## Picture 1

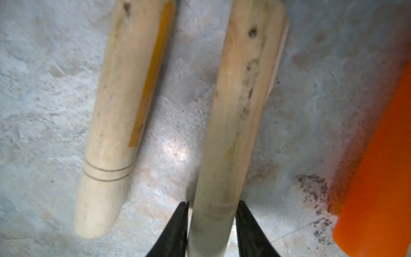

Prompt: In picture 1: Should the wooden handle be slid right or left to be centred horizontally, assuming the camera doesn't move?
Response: right

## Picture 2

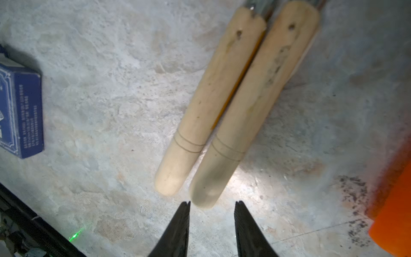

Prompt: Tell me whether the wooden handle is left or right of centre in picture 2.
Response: right

